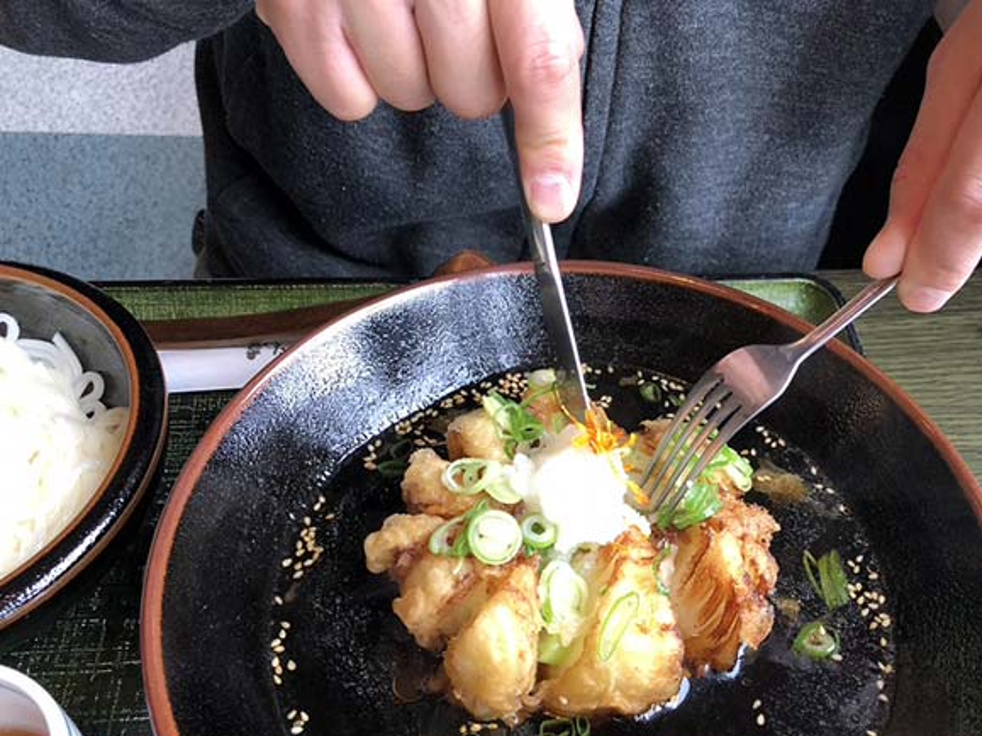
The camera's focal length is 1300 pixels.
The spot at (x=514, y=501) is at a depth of 36.4cm.
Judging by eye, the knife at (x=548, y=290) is 36.8cm from the camera.
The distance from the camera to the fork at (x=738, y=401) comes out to 36.9cm.
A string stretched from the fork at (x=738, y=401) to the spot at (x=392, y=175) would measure 16.1cm.
